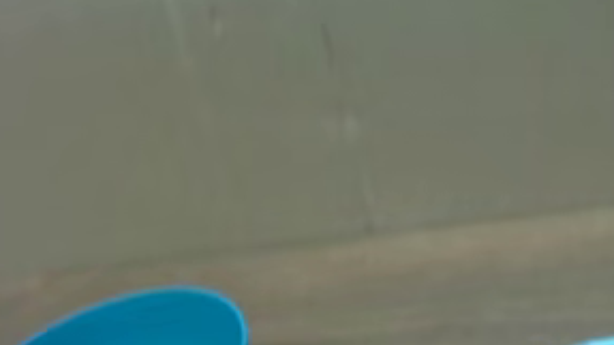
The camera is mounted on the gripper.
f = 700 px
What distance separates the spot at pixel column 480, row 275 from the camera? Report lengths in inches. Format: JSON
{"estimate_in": 21.4}
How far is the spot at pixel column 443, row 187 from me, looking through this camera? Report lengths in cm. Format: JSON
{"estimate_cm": 62.5}
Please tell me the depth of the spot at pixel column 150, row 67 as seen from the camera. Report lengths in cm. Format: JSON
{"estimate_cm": 65.7}
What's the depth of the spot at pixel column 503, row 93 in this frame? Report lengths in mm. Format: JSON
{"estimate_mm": 575}
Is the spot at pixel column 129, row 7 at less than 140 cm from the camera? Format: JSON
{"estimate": true}
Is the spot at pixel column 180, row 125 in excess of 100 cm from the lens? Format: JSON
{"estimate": false}
